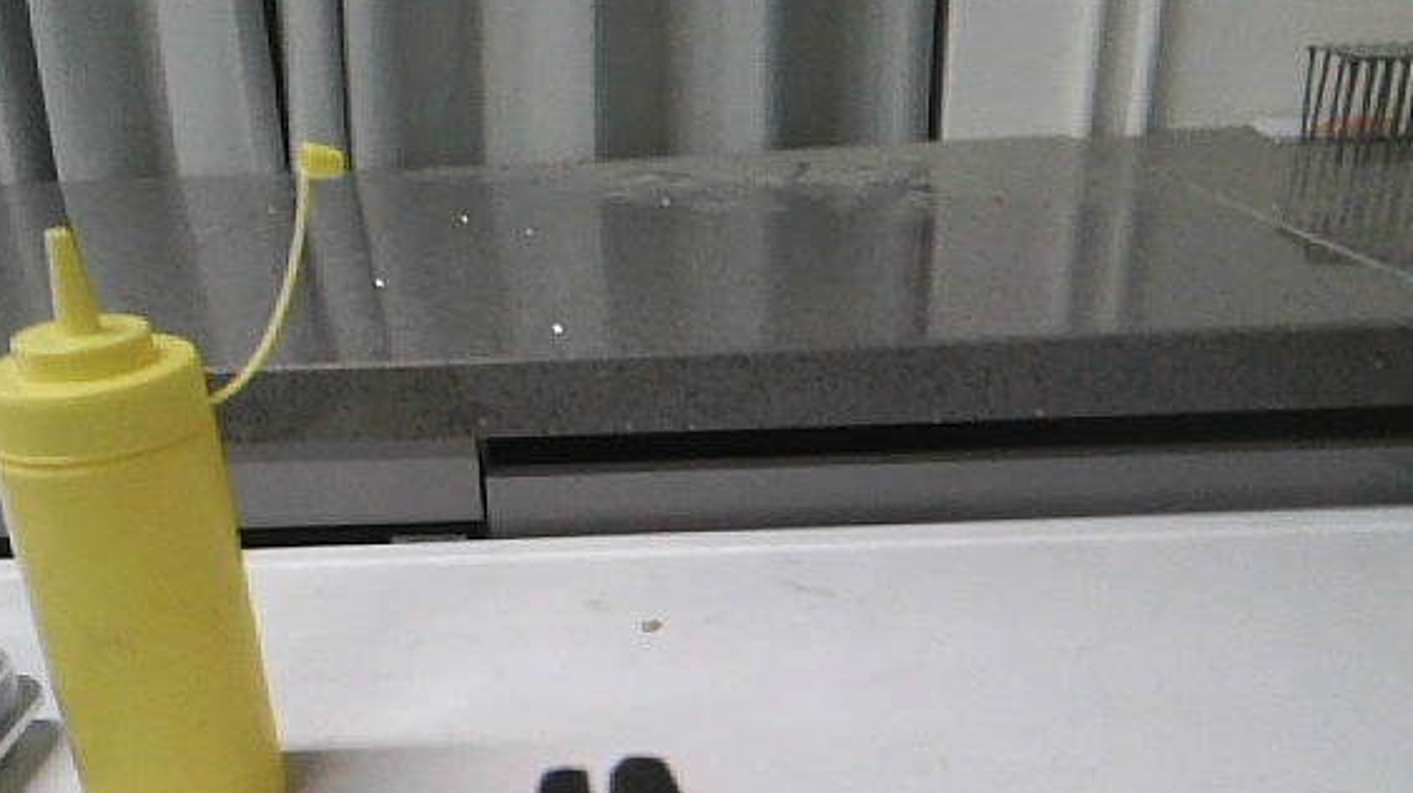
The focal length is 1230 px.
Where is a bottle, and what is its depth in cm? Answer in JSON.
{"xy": [104, 455], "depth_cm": 31.9}
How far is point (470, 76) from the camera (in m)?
1.17
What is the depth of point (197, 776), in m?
0.36
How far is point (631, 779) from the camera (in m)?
0.11
